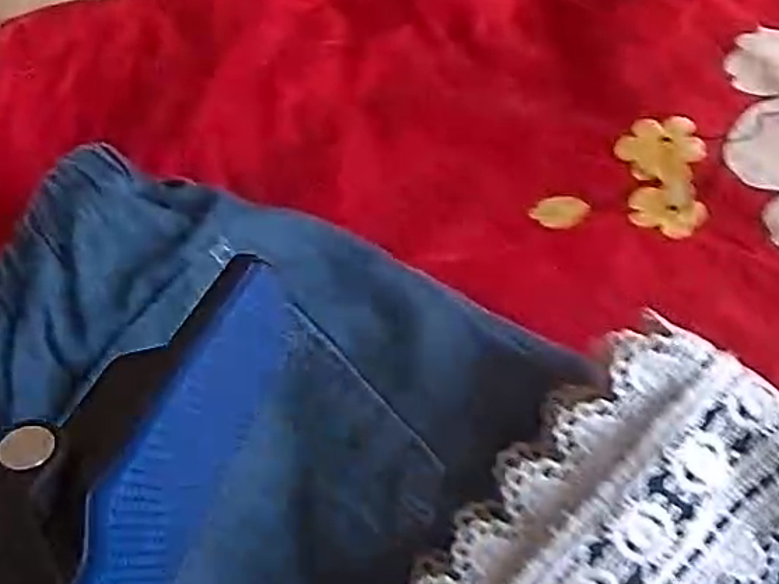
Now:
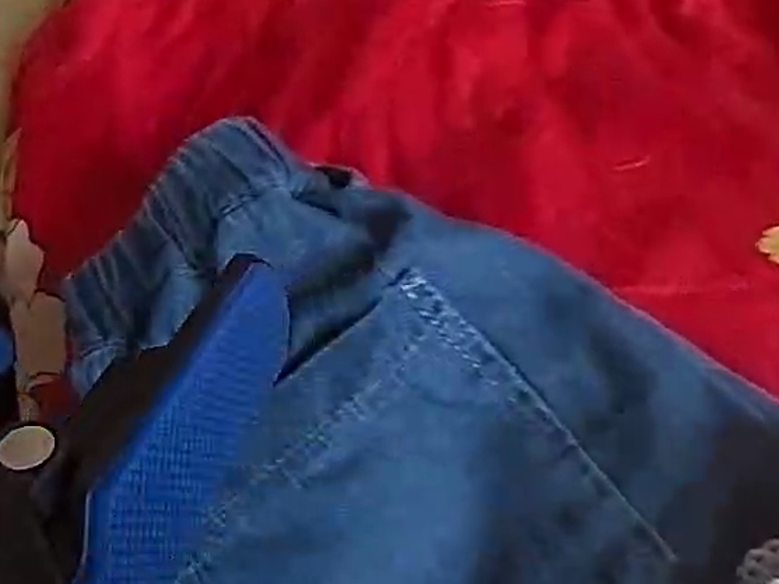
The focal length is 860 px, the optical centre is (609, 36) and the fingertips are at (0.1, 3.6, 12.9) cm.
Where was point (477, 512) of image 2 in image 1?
[291, 450]
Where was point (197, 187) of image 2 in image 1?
[61, 196]
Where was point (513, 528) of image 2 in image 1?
[315, 459]
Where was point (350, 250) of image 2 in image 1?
[174, 232]
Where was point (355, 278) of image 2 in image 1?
[176, 251]
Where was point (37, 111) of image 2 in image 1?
out of view
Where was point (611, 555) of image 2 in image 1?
[391, 470]
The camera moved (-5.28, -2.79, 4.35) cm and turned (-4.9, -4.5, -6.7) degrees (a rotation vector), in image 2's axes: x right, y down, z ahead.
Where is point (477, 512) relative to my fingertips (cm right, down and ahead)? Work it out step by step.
In image 1: (291, 450)
Lens distortion: large, but it has little effect on this depth
Corrected for the turn = (291, 450) rotated by (4.9, 4.5, 6.7) degrees = (336, 320)
Shift in y = 320 - 512 = -192 px
Pixels from centre = 320 - 36 = 284 px
Depth = (focal length * move down - pixels from centre * move ahead) / shift = (860 * (-2.79) - 284 * 4.35) / (-192) = (-2399.4 - 1235.4) / (-192) = -3634.8 / (-192) = 18.9 cm
Right of the camera ≈ -3.3 cm
Down from the camera ≈ 11.8 cm
Offset = (right, down, depth) - fingertips = (-3.3, 11.8, 18.9) - (0.1, 3.6, 12.9) = (-3.4, 8.2, 6.0) cm
Between the fingers? no
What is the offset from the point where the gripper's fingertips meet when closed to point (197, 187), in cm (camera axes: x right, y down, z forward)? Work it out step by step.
In image 1: (61, 196)
Lens distortion: large, but it has little effect on this depth
Corrected for the turn = (61, 196) rotated by (4.9, 4.5, 6.7) degrees = (146, 58)
Shift in y = 58 - 187 = -129 px
Pixels from centre = 58 - 36 = 22 px
Depth = (focal length * move down - pixels from centre * move ahead) / shift = (860 * (-2.79) - 22 * 4.35) / (-129) = (-2399.4 - 95.7) / (-129) = -2495.1 / (-129) = 19.3 cm
Right of the camera ≈ -10.1 cm
Down from the camera ≈ 3.8 cm
Offset = (right, down, depth) - fingertips = (-10.1, 3.8, 19.3) - (0.1, 3.6, 12.9) = (-10.2, 0.2, 6.4) cm
Between the fingers? no
